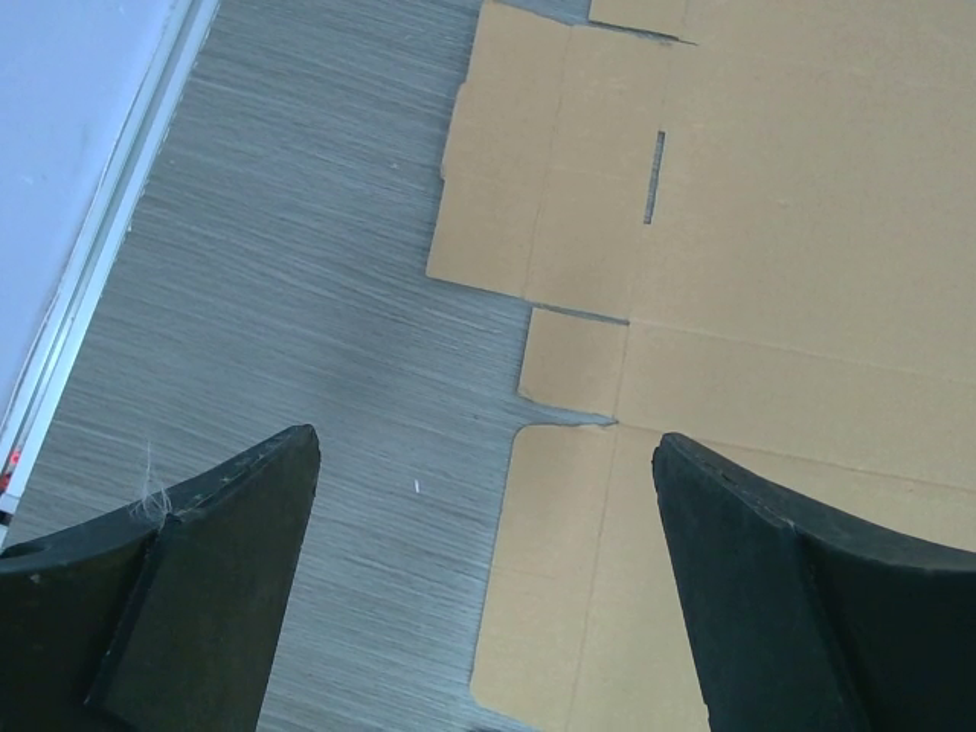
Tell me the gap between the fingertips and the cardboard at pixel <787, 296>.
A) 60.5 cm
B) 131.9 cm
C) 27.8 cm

C)

